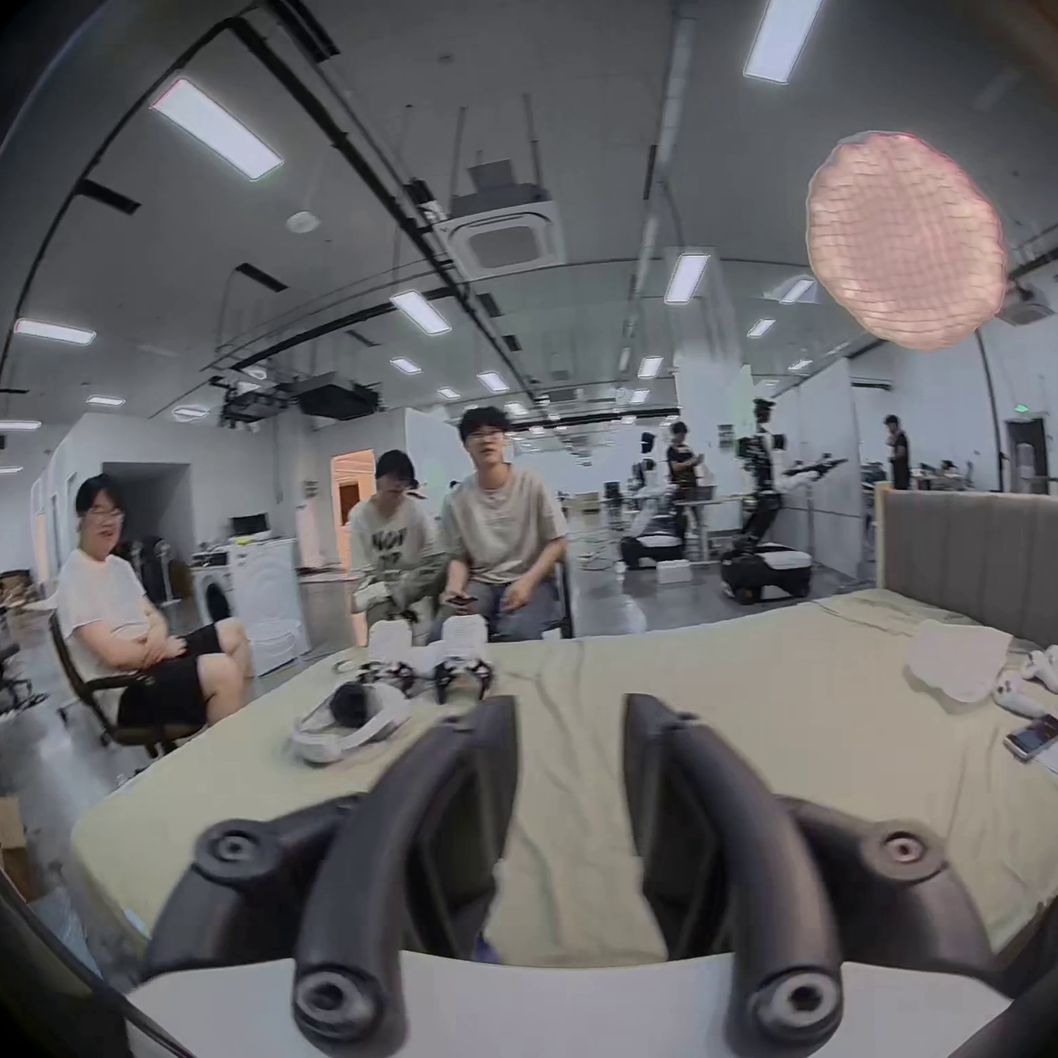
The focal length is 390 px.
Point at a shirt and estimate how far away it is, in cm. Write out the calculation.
Position in the image: (499, 530)
Endpoints: (459, 558), (543, 482)
Span in pixels = sqrt((543 - 459)**2 + (558 - 482)**2) = 113 px
Actual span ~ 50.2 cm
Depth = focal length * actual span / span in pixels = 390 * 50.2 / 113 = 173.3 cm
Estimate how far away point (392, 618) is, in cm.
164.5
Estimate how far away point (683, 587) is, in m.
3.36
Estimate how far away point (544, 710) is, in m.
0.76
